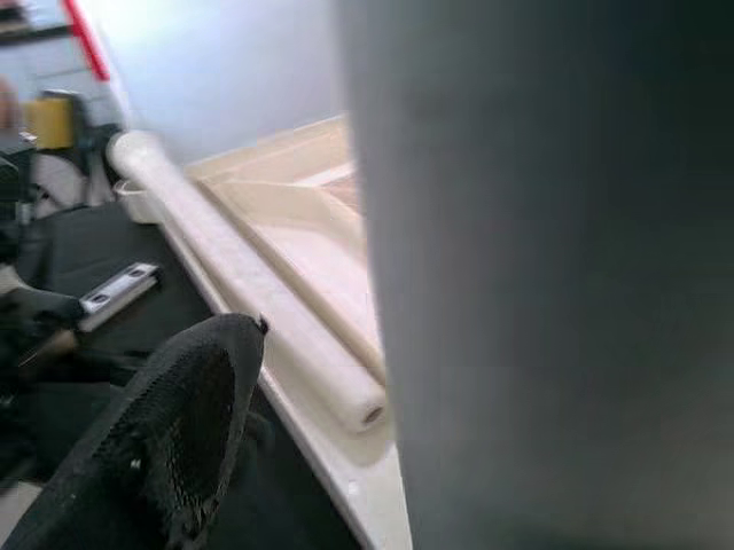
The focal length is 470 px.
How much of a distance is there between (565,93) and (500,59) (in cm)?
1.1

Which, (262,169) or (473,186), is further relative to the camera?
(262,169)

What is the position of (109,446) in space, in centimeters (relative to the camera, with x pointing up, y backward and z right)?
(-2.4, -6.2, -3.4)

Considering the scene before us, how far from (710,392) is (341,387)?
178 mm

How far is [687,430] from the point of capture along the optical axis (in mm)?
47

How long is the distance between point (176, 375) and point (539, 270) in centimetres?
5.7

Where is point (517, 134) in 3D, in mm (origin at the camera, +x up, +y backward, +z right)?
(19, -66, 21)

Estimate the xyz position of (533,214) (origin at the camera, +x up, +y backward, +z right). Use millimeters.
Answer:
(8, -67, 24)

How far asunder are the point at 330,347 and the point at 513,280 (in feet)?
0.571

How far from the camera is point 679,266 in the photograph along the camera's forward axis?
0.060 metres

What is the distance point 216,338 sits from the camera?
8.0 cm

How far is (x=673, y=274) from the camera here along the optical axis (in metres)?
0.061

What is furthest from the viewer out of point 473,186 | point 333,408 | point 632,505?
point 333,408

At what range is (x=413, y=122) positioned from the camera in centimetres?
7.7

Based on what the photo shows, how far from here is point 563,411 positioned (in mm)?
52

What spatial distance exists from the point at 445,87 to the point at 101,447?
0.071m

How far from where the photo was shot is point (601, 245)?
0.063m

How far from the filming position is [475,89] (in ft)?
0.224

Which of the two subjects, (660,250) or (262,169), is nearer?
(660,250)

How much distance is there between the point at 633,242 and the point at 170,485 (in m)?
0.071

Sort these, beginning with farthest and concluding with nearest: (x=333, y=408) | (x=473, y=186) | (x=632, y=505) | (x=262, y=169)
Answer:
(x=262, y=169) > (x=333, y=408) > (x=473, y=186) > (x=632, y=505)

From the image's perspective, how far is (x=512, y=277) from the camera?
0.233 ft

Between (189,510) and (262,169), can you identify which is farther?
(262,169)
